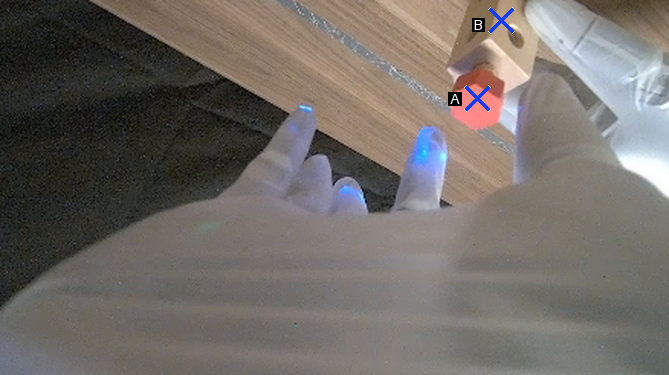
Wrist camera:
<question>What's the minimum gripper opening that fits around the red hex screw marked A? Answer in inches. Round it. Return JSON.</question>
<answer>{"estimate_in": 1}</answer>
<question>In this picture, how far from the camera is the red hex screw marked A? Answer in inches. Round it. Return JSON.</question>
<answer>{"estimate_in": 6}</answer>
